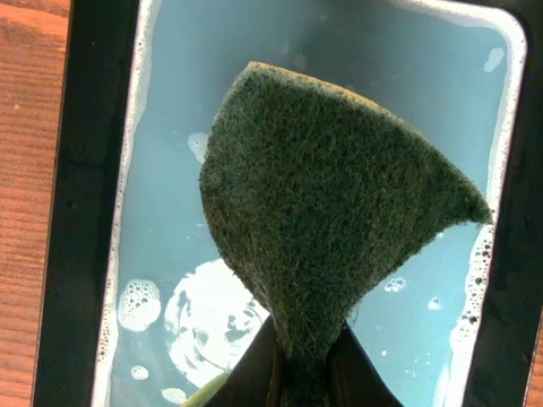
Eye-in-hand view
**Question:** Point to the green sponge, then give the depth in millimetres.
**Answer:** x=325, y=215, 77 mm

